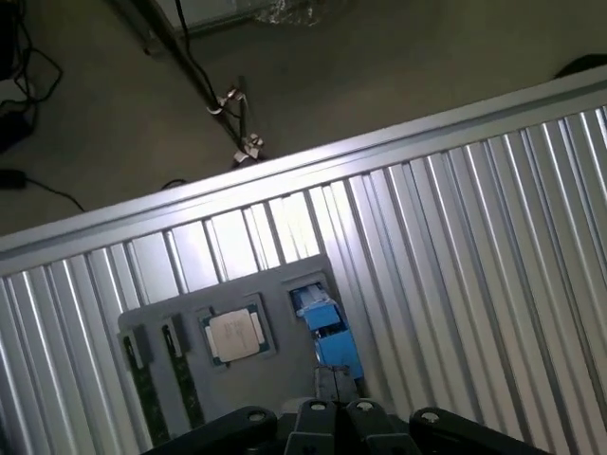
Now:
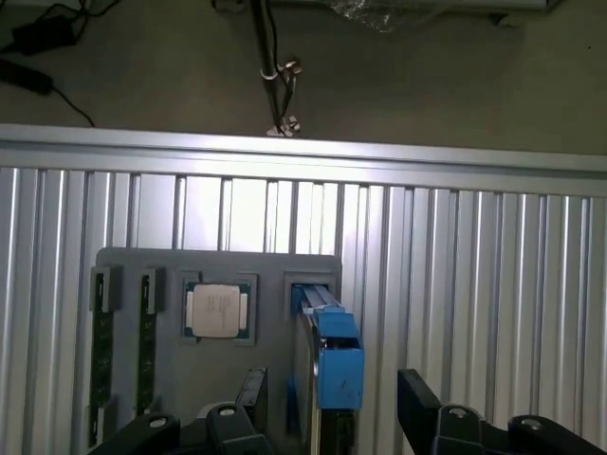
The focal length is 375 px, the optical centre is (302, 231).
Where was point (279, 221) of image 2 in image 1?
[263, 240]
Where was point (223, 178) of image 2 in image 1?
[203, 220]
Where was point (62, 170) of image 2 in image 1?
[63, 259]
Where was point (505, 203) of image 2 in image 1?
[453, 158]
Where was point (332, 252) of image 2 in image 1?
[317, 251]
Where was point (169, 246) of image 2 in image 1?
[176, 294]
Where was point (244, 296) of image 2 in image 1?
[254, 315]
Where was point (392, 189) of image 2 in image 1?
[350, 179]
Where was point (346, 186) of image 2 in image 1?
[310, 190]
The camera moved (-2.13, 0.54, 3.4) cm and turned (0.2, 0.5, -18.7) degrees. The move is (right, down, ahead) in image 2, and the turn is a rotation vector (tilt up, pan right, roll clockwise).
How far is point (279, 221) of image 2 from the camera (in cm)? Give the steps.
In image 1: (263, 240)
Lens distortion: small
Corrected for the turn = (263, 240) rotated by (-0.2, -0.5, 18.7) degrees = (259, 228)
Disparity in x = 259 - 279 = -20 px
Pixels from centre = 259 - 302 = -43 px
Depth = (focal length × move right - pixels from centre × move ahead) / disparity = (375 × (-2.13) - (-43) × 3.4) / (-20) = (-798.75 - (-146.2)) / (-20) = -652.55 / (-20) = 32.6 cm
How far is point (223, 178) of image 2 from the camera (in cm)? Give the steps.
In image 1: (203, 220)
Lens distortion: small
Corrected for the turn = (203, 220) rotated by (-0.2, -0.5, 18.7) degrees = (208, 190)
Disparity in x = 208 - 223 = -15 px
Pixels from centre = 208 - 302 = -94 px
Depth = (focal length × move right - pixels from centre × move ahead) / disparity = (375 × (-2.13) - (-94) × 3.4) / (-15) = (-798.75 - (-319.6)) / (-15) = -479.15 / (-15) = 31.9 cm
